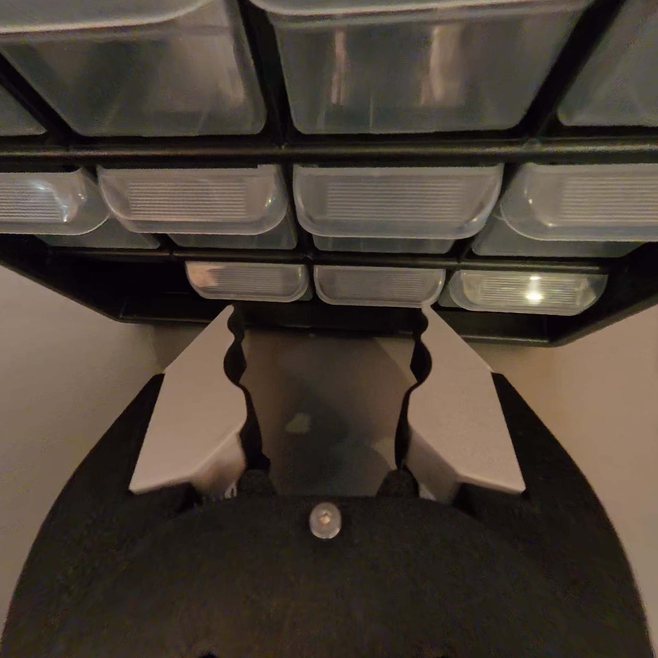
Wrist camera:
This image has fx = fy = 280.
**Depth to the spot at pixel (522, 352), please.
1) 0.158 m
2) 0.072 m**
1)

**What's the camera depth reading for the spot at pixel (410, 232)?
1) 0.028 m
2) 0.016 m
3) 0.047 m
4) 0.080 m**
4)

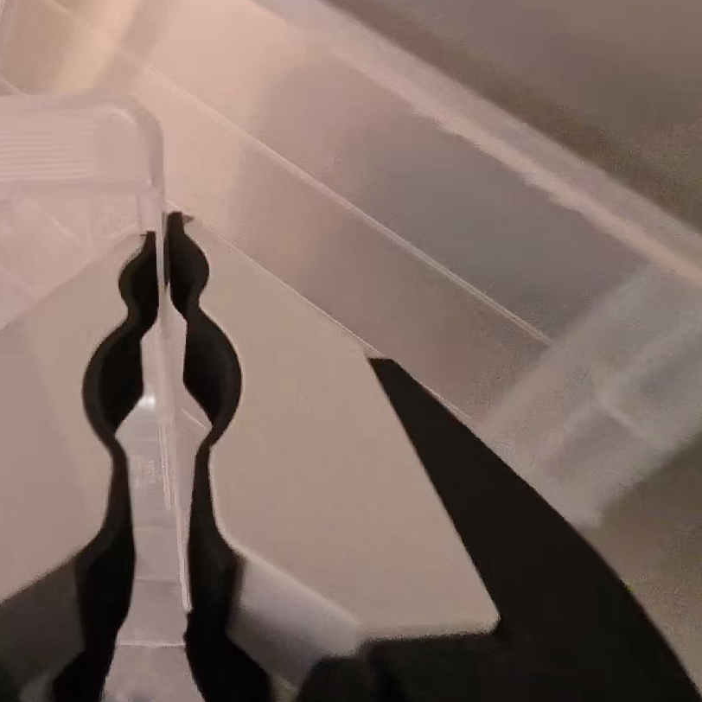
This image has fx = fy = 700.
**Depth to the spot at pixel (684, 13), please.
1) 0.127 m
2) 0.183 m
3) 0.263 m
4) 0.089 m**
2)

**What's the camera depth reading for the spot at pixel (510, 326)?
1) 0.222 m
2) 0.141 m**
1)

